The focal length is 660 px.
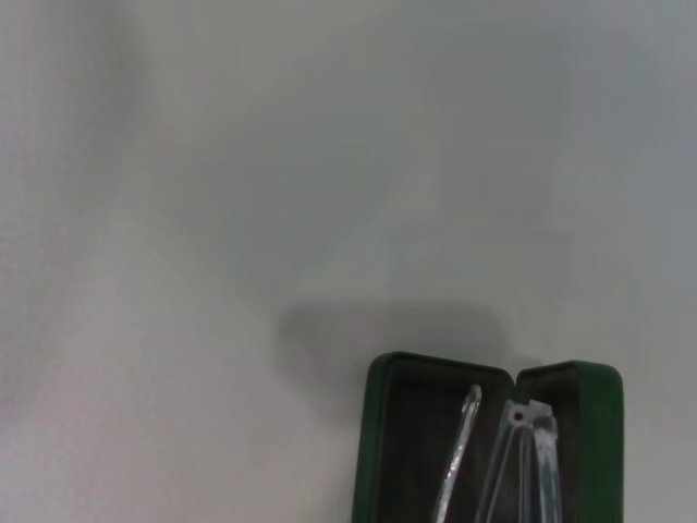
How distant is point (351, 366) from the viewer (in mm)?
292

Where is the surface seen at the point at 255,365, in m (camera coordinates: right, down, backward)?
(-0.041, 0.042, -0.272)

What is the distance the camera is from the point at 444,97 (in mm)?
346

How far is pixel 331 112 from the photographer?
0.31 meters

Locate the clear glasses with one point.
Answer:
(466, 437)

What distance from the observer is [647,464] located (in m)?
0.35

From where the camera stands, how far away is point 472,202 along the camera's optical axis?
33.9 cm

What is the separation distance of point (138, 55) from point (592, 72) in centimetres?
26.4

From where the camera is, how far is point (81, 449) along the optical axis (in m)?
0.24

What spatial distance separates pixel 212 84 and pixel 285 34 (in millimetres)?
46

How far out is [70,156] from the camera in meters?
0.26

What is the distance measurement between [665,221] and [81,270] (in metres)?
0.33

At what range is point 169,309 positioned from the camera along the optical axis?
260 mm

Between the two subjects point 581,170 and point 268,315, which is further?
point 581,170

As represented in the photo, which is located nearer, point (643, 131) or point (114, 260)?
point (114, 260)

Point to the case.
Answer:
(375, 437)

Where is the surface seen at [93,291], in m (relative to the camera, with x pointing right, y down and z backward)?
(-0.099, 0.011, -0.250)

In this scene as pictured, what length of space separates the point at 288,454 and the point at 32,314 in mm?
112
